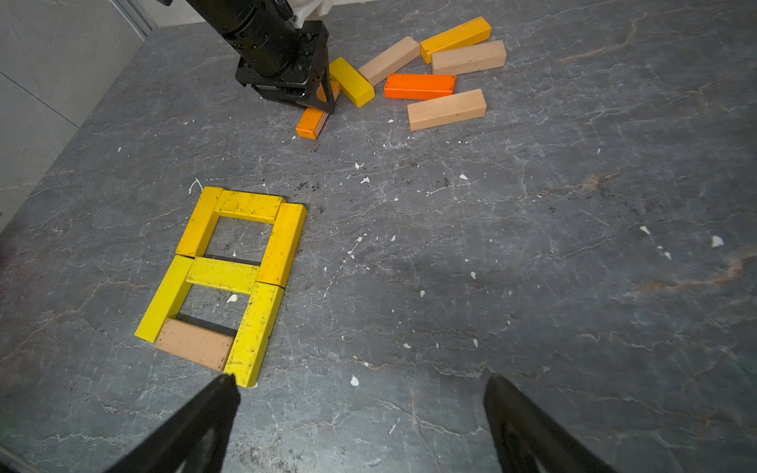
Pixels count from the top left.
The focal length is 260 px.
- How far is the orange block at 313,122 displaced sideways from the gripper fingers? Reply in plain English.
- 72 mm left, roughly.
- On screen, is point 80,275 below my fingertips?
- No.
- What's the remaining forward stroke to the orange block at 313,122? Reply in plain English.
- 321 mm or so.
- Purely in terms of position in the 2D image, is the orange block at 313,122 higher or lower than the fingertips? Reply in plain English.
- In the 2D image, the orange block at 313,122 appears higher than the fingertips.
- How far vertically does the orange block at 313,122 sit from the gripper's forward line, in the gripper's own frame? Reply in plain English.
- Looks like 57 mm up.
